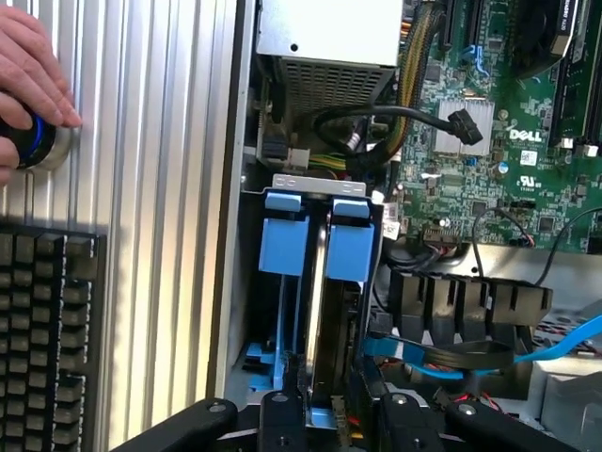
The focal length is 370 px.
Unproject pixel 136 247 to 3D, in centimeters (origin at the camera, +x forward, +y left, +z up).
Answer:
(34.3, 15.2, -1.6)

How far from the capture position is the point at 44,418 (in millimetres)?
319

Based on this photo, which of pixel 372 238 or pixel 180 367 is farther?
pixel 180 367

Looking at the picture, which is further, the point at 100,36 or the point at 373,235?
the point at 100,36

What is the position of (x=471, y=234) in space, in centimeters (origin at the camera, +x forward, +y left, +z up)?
(29.3, -13.6, -0.3)

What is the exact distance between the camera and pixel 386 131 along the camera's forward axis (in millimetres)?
302

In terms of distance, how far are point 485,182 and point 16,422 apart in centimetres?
45.6

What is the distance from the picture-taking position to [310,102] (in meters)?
0.23

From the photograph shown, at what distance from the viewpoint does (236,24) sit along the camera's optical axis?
0.16 meters

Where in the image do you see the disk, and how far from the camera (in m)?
(324,321), 0.189 m

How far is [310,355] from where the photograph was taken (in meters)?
0.19

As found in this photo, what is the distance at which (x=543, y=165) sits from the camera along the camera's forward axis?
0.31 metres

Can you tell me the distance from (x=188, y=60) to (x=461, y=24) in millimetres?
234

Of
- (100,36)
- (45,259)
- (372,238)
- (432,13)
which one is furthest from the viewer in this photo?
(100,36)

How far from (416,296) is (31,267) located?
31.3 cm

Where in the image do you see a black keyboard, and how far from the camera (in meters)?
(47, 340), 0.312 meters

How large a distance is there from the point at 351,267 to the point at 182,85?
0.821ft

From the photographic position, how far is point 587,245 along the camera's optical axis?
0.31m

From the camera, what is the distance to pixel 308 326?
0.625ft
